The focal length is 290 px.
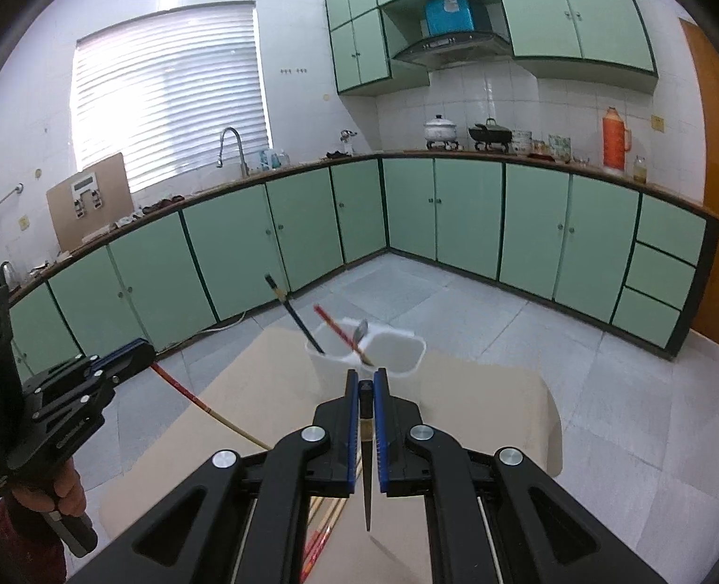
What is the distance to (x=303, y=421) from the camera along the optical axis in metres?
0.397

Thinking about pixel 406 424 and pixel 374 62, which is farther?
pixel 374 62

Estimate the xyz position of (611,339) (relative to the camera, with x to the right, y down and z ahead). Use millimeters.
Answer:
(1268, 227, 1027)

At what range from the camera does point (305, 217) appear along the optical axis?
1656mm

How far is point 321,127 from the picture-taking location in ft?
6.758

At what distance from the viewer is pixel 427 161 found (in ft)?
5.256

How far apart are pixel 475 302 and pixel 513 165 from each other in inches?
30.31

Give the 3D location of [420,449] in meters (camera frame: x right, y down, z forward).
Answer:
(0.017, 0.044, 0.072)

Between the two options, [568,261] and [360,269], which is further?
[360,269]

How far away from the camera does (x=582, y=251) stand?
106.9 cm

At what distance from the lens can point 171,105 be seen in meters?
1.306

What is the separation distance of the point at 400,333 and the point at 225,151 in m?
1.933

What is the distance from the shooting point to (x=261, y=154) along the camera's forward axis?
6.019ft

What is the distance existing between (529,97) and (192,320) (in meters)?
2.459

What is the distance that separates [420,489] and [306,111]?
2419 mm

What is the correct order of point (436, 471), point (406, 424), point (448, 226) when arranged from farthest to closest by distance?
point (448, 226), point (406, 424), point (436, 471)

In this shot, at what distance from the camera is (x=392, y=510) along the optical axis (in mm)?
262

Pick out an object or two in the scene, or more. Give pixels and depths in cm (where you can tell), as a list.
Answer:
- black chopstick (366,481)
- metal spoon (361,331): 38.0 cm
- white two-compartment holder (405,359): 36.6 cm
- tan table (483,406): 37.3 cm
- red chopstick (335,329): 29.0 cm
